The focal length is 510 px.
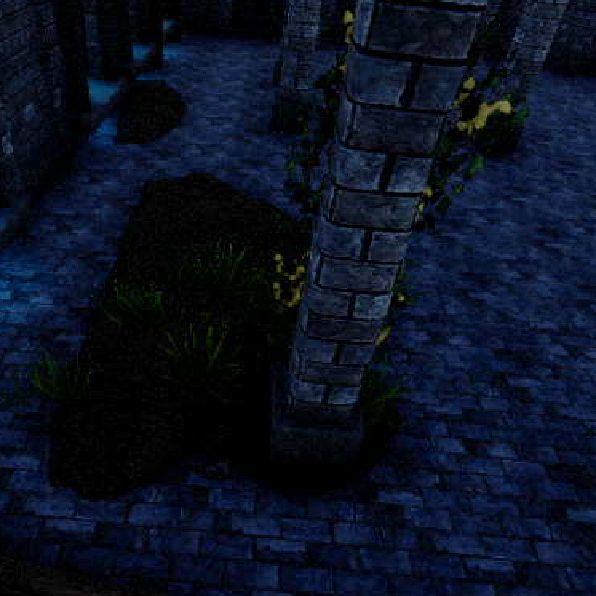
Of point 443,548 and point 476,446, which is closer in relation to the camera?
point 443,548

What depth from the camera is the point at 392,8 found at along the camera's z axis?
2348mm

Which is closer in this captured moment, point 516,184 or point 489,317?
point 489,317

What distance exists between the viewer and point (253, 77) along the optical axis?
13301 mm

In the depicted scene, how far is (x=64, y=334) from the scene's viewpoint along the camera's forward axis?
4863 mm

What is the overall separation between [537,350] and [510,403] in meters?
1.03

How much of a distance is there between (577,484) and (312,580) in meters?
2.47

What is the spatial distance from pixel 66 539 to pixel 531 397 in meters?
4.37

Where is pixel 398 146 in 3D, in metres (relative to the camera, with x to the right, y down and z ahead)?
(0.46, -0.70, 2.66)

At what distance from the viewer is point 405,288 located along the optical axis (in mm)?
6442

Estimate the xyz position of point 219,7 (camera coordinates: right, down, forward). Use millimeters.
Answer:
(-2435, -8357, 16327)

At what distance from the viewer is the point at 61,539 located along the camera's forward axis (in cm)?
317

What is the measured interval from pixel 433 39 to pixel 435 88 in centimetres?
19

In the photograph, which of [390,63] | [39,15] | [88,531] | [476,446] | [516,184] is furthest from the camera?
[516,184]

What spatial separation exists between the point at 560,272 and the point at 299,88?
5622 mm

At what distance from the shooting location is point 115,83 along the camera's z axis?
9499 mm

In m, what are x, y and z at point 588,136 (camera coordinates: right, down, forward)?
(6.20, -3.34, 12.52)

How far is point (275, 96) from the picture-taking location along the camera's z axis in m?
10.4

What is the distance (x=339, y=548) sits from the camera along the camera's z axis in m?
3.48

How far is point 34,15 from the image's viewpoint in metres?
6.64

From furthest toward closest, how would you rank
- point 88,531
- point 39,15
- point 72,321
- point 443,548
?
point 39,15 > point 72,321 > point 443,548 > point 88,531

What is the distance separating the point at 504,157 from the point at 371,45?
361 inches

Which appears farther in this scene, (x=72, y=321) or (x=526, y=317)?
(x=526, y=317)
